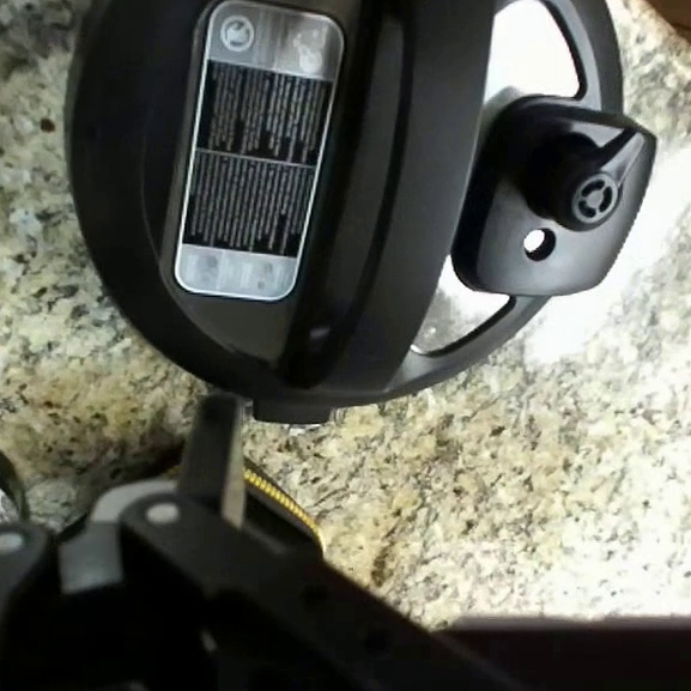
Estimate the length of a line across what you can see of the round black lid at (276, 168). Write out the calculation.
True span ~ 21.0 cm
Opposite edges: (67, 168), (650, 168)
Span in pixels = 650 - 67 = 583 px
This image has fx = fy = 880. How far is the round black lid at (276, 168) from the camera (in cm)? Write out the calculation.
Distance from the camera = focal length * true span / span in pixels = 880 * 21.0 / 583 = 31.7 cm
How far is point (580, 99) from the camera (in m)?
0.336
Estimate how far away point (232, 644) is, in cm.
9.4
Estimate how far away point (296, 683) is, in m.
0.087
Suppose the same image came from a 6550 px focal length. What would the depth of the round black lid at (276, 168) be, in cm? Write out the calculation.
Distance from the camera = focal length * true span / span in pixels = 6550 * 21.0 / 583 = 235.9 cm
